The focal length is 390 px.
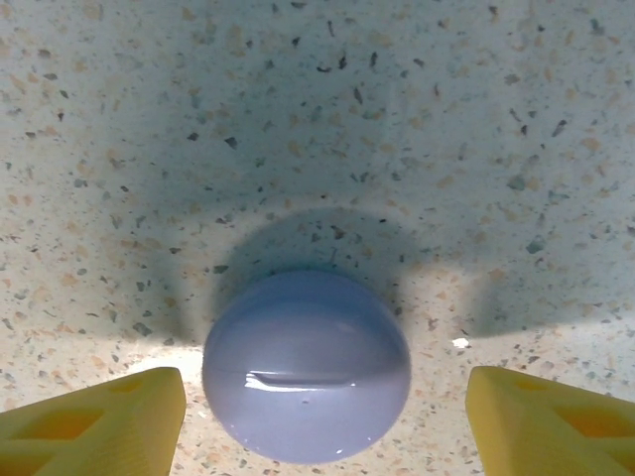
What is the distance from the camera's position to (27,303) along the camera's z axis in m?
0.10

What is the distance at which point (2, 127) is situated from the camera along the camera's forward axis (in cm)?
8.5

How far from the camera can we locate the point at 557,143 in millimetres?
87

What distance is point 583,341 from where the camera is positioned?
0.10 meters

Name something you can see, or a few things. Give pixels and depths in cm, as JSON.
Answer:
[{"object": "purple case", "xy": [309, 368], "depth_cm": 8.4}]

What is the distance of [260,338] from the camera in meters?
0.08

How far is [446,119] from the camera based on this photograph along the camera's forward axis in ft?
0.28

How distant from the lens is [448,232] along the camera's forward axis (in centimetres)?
9.4

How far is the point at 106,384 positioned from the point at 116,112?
58mm

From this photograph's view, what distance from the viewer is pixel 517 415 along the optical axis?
0.232ft

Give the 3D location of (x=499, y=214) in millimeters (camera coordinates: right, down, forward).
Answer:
(43, -7, 92)

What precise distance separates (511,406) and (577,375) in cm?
5.0

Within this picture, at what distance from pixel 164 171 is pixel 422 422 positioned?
0.324 feet

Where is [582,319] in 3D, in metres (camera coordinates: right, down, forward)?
(0.070, 0.021, 0.102)
